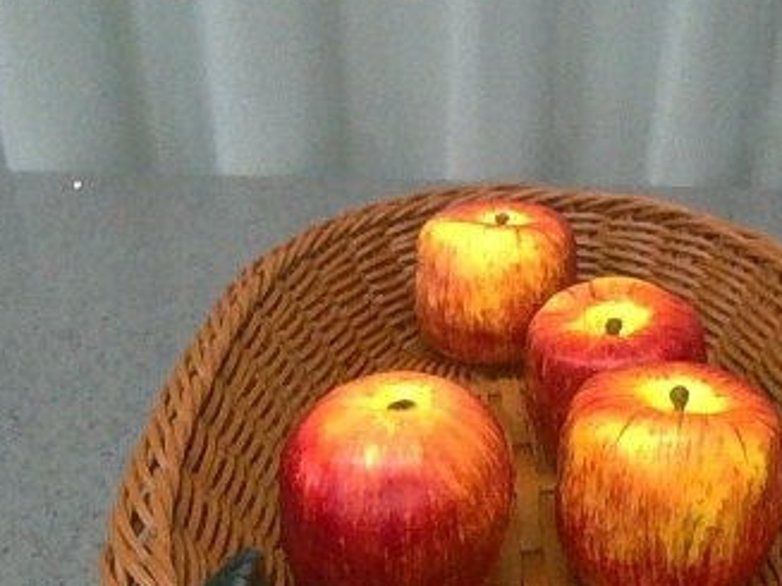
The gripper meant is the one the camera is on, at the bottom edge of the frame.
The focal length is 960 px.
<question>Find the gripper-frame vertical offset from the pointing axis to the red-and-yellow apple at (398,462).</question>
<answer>down by 8.2 centimetres</answer>
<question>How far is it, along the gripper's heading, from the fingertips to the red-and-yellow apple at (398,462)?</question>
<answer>13.2 centimetres</answer>
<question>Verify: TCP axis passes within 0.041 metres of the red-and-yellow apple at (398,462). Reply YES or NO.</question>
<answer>NO</answer>
